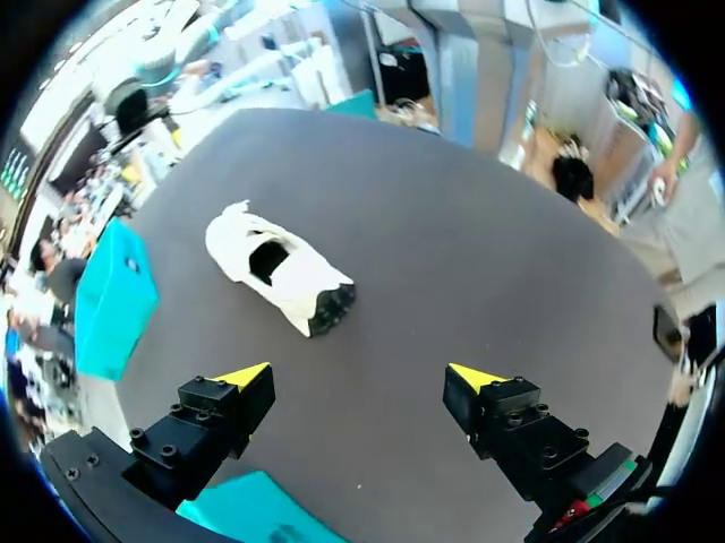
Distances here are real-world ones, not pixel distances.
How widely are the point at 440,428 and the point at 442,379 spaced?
0.059 metres

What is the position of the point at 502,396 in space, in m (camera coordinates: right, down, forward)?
(0.047, 0.039, 0.061)

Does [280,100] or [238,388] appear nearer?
[238,388]

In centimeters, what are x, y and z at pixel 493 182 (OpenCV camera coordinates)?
(23.1, -16.4, 34.7)

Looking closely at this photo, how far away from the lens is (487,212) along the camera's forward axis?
1.065ft

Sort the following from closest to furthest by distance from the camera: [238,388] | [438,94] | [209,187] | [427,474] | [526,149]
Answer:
[238,388]
[427,474]
[209,187]
[438,94]
[526,149]

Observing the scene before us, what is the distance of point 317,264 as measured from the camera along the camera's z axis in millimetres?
240

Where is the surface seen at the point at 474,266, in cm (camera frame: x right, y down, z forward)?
(15.2, -1.4, 29.4)

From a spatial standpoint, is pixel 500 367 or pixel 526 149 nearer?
pixel 500 367

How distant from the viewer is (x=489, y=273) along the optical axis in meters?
0.286

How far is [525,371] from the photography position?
8.78 inches

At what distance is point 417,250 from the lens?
12.61 inches

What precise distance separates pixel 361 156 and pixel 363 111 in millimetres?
1094

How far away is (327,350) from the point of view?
286 millimetres

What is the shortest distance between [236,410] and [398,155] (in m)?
0.459

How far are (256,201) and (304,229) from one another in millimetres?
152

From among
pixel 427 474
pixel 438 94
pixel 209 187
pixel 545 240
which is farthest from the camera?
pixel 438 94

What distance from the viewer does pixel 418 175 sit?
0.380 metres

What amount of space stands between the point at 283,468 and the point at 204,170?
0.784m

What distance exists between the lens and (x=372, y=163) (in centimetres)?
41.5

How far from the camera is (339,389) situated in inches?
10.36

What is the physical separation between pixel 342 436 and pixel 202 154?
0.943 meters
